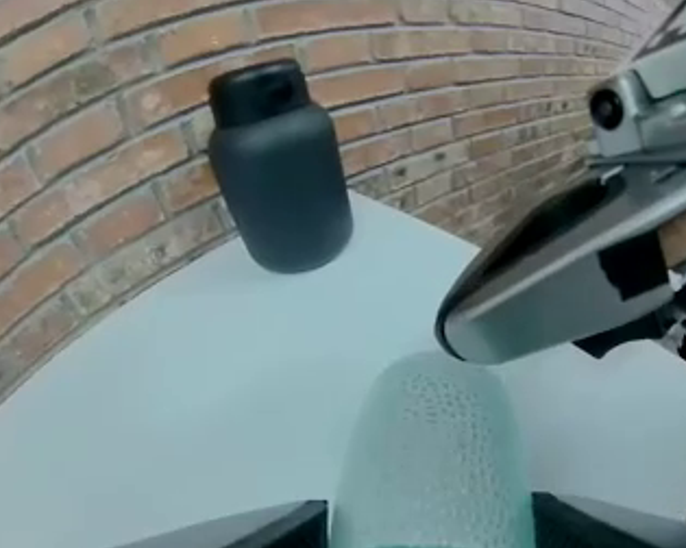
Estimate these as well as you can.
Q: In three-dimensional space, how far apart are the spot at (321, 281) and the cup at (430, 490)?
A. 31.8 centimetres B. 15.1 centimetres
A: A. 31.8 centimetres
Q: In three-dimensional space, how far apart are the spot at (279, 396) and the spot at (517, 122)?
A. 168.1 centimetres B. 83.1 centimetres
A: B. 83.1 centimetres
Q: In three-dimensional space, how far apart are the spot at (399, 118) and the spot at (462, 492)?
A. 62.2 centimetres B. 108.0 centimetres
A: A. 62.2 centimetres
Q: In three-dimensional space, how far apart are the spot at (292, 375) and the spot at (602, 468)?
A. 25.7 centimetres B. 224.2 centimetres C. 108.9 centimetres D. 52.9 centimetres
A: A. 25.7 centimetres
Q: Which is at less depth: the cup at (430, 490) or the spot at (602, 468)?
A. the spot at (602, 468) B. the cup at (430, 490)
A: B. the cup at (430, 490)
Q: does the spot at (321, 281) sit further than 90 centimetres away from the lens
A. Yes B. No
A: B. No
